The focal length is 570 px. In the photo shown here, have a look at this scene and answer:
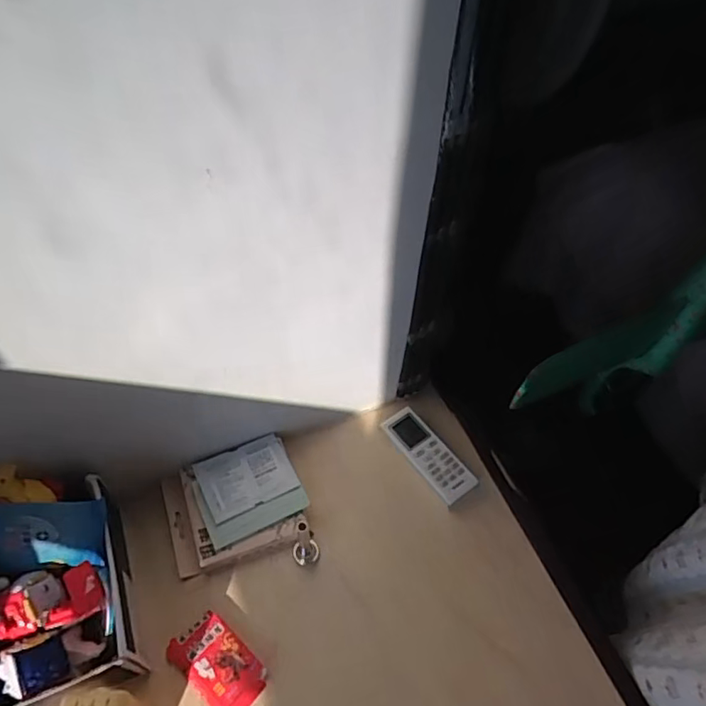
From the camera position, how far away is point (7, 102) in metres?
0.288

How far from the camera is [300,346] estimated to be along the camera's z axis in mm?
529

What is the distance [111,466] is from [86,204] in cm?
31.5

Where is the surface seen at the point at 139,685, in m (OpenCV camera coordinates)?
(-0.190, 0.297, 0.502)

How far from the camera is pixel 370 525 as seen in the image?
594 millimetres

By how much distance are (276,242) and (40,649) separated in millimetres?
366

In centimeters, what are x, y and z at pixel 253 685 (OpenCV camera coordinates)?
(-8.9, 29.8, 50.3)

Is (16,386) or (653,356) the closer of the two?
(16,386)

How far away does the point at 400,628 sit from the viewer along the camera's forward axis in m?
0.553

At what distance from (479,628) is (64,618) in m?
0.374

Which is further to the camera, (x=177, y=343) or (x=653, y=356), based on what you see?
(x=653, y=356)

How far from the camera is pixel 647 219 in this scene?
1.070 metres

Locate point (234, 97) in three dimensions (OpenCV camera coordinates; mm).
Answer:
(-63, -136, 310)

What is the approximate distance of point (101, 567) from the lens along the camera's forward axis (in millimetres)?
491

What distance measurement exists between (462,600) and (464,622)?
0.80 inches

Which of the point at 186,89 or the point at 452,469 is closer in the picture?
the point at 186,89

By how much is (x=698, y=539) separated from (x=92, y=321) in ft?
1.805

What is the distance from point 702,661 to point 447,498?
257mm

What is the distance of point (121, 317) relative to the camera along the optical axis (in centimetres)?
41.9

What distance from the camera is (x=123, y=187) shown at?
351mm

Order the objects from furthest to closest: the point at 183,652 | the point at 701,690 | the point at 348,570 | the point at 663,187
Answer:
the point at 663,187 > the point at 348,570 > the point at 183,652 > the point at 701,690

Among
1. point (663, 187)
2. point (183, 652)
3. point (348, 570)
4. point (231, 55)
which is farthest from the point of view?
point (663, 187)

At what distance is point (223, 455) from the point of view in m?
0.621
